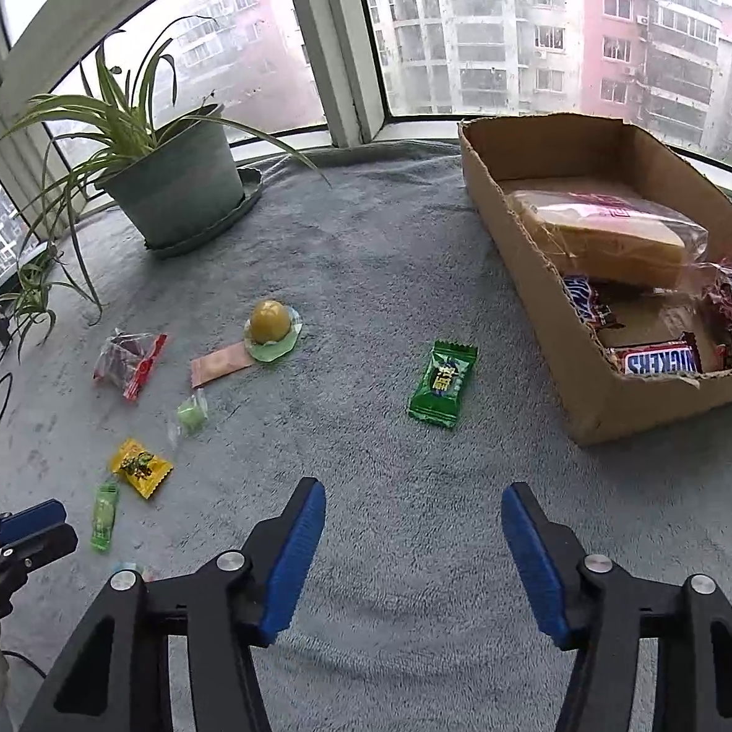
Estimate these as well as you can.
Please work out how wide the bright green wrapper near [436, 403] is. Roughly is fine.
approx. 0.02 m
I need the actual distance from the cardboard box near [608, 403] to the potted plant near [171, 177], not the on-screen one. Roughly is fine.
approx. 0.37 m
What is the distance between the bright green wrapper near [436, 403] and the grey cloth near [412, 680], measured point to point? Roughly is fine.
approx. 0.13 m
